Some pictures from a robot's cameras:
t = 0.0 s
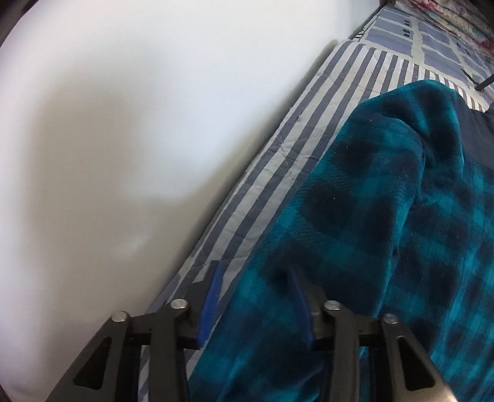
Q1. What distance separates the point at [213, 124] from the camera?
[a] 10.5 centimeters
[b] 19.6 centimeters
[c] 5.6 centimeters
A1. [b] 19.6 centimeters

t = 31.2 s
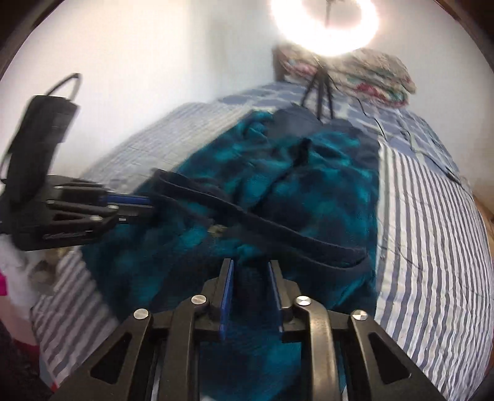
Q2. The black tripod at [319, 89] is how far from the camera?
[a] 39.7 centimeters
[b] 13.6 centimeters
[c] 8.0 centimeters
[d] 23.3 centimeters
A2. [a] 39.7 centimeters

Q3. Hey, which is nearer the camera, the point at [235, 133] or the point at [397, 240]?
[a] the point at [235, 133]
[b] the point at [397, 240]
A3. [b] the point at [397, 240]

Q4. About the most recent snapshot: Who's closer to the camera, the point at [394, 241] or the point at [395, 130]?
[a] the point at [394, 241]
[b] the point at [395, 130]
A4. [a] the point at [394, 241]

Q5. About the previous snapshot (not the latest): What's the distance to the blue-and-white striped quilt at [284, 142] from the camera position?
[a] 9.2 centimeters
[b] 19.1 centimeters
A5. [b] 19.1 centimeters

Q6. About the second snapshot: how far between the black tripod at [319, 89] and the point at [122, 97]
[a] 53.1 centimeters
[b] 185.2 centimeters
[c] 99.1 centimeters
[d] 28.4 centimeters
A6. [a] 53.1 centimeters

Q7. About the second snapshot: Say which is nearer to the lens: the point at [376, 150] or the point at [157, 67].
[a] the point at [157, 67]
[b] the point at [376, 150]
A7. [b] the point at [376, 150]

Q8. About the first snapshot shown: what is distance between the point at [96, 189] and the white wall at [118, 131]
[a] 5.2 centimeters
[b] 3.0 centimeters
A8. [a] 5.2 centimeters

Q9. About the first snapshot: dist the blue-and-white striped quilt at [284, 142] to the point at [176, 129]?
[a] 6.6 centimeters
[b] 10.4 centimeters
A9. [b] 10.4 centimeters

